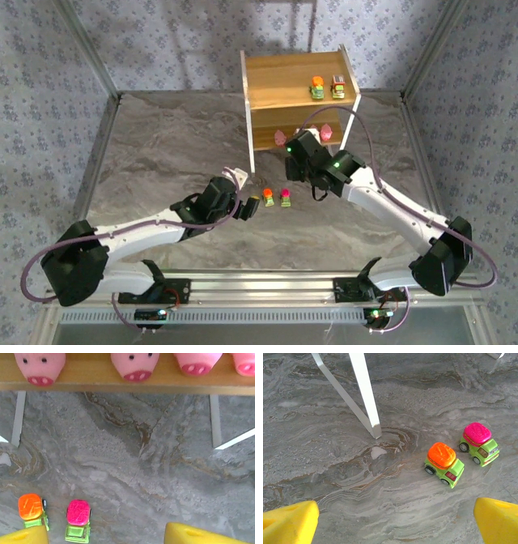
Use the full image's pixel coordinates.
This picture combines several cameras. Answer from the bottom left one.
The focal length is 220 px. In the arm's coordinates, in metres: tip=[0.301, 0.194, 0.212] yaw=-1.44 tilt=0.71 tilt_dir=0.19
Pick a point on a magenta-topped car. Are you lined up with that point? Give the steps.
Magenta-topped car: pixel (78, 519)
Where the gripper would land if lowered straight down: (113, 519)
Offset right in the image: about -0.039 m
Offset up in the image: about 0.003 m
Image right, in the arm's axes = (cos(yaw), sin(yaw)) = (cos(-1.44), sin(-1.44)) = (0.130, -0.991)
Image up, in the arm's axes = (-sin(yaw), cos(yaw)) = (0.991, 0.130)
Move = offset right * image right + offset up * image up = -0.039 * (0.130, -0.991) + 0.003 * (0.991, 0.130) = (-0.002, 0.039) m
Goal = tip + move = (0.301, 0.194) + (-0.002, 0.039) = (0.299, 0.233) m
Distance to move = sqrt((-0.002)^2 + 0.039^2) = 0.039 m
Lined up (within 0.02 m)? 0.039 >= 0.02, so no
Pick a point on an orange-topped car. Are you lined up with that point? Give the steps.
Orange-topped car: pixel (32, 509)
Where the gripper would land if lowered straight down: (113, 519)
Offset right in the image: about -0.093 m
Offset up in the image: about 0.014 m
Image right, in the arm's axes = (cos(yaw), sin(yaw)) = (cos(-1.44), sin(-1.44)) = (0.130, -0.991)
Image up, in the arm's axes = (-sin(yaw), cos(yaw)) = (0.991, 0.130)
Move = offset right * image right + offset up * image up = -0.093 * (0.130, -0.991) + 0.014 * (0.991, 0.130) = (0.002, 0.094) m
Goal = tip + move = (0.301, 0.194) + (0.002, 0.094) = (0.303, 0.288) m
Distance to move = sqrt(0.002^2 + 0.094^2) = 0.094 m
Lined up (within 0.02 m)? 0.094 >= 0.02, so no
